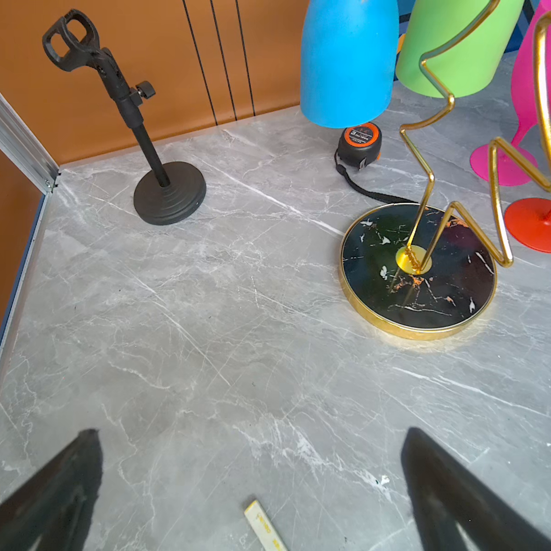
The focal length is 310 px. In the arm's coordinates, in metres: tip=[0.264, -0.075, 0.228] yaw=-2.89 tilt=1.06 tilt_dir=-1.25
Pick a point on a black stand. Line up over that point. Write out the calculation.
Black stand: pixel (170, 190)
Where the gripper would land: (288, 474)
Error right in the image ≈ -0.149 m
Error up in the image ≈ 0.333 m
Image right, in the arm's axes = (cos(yaw), sin(yaw)) = (cos(-2.89), sin(-2.89)) = (-0.969, -0.249)
Image up, in the arm's axes = (-sin(yaw), cos(yaw)) = (0.249, -0.969)
Move = error right · image right + error up · image up = -0.149 · (-0.969, -0.249) + 0.333 · (0.249, -0.969) = (0.227, -0.286) m
Target = tip + move = (0.264, -0.075) + (0.227, -0.286) = (0.491, -0.361) m
Length of the move = √(0.227² + (-0.286)²) = 0.365 m
Lined up to begin with (within 0.02 m)? 0.365 ≥ 0.02, so no
